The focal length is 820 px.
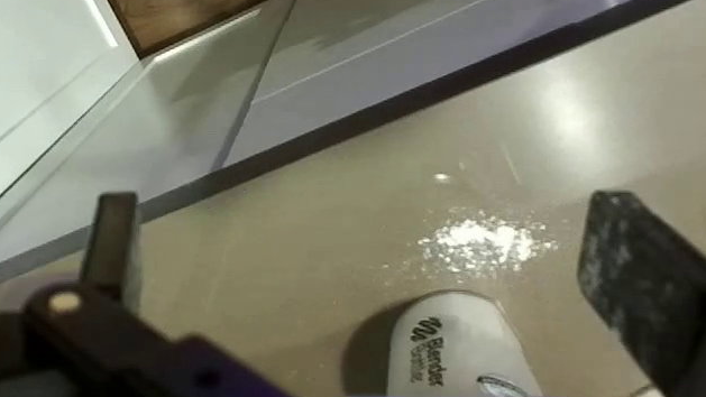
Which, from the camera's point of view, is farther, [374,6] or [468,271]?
[374,6]

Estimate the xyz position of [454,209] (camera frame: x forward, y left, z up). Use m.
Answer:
(0.472, -0.054, -0.005)

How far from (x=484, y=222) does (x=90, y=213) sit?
274 mm

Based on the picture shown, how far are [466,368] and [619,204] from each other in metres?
0.263

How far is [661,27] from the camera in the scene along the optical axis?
432 mm

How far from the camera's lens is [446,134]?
1.500 ft

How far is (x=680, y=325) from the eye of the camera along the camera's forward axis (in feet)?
0.461

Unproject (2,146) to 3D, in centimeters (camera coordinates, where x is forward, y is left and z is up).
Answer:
(83.8, 37.5, 5.5)

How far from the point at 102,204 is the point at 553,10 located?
0.403 meters

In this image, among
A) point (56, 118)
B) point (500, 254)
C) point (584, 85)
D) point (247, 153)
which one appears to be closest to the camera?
point (584, 85)

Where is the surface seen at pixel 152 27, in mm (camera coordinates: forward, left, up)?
(1403, 353, 302)

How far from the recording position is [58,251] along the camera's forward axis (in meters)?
0.544

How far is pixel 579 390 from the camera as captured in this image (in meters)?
0.510

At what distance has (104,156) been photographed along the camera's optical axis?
756mm

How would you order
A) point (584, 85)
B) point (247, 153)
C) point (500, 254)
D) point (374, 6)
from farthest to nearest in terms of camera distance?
point (374, 6)
point (247, 153)
point (500, 254)
point (584, 85)

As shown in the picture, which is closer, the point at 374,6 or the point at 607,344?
the point at 607,344

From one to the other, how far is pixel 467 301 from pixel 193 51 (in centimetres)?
80.3

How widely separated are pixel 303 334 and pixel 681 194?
0.220 m

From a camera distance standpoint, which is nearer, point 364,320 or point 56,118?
point 364,320

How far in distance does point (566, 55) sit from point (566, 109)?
0.028 m

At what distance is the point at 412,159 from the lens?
0.463m

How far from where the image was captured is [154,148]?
0.675 metres

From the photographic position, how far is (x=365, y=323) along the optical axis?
1.645 feet
